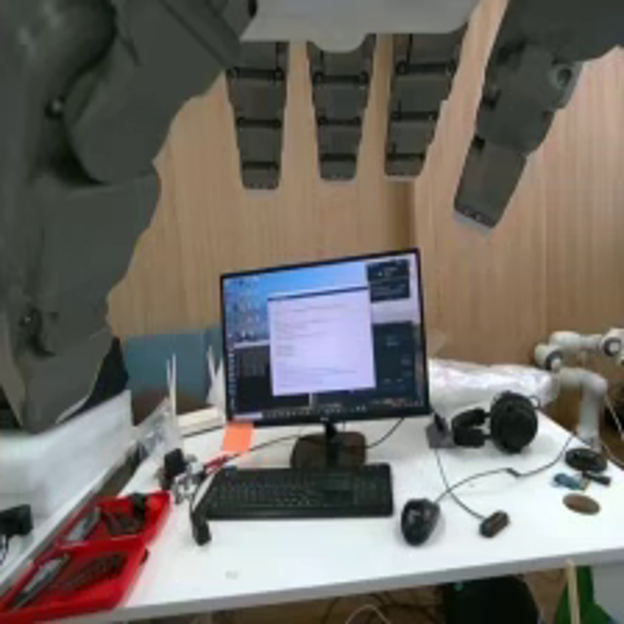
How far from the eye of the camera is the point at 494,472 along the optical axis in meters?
0.879

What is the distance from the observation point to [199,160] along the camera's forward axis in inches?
106.08

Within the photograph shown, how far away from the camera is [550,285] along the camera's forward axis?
2.648 meters

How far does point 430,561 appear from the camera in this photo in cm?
66.5

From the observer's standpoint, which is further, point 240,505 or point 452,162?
point 452,162

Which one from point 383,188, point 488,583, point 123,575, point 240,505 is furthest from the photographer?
point 383,188

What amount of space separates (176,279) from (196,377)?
2.160 ft

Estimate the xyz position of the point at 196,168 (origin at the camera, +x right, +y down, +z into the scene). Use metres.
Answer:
(-0.848, -0.760, 2.698)

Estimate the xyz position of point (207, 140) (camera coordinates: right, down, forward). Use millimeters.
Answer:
(-767, -906, 2688)

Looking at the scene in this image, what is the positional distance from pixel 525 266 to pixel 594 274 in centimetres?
62.5

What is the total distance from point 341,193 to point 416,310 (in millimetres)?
1826

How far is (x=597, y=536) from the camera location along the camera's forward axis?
669 millimetres

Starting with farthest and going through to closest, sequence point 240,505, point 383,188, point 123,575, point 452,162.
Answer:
point 383,188 > point 452,162 > point 240,505 > point 123,575

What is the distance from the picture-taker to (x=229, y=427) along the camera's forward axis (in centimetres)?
103.9

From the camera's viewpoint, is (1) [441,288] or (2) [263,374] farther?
(1) [441,288]

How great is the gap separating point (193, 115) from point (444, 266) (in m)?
1.892

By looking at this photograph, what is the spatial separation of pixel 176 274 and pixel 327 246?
1087 millimetres

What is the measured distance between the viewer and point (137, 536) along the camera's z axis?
0.764 m

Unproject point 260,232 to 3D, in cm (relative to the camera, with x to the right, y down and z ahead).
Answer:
(-39.5, -41.9, 271.4)

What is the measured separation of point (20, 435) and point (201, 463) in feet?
1.492

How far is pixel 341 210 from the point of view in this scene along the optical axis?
8.857 feet

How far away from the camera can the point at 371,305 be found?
99.7 centimetres

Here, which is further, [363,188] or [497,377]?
[363,188]
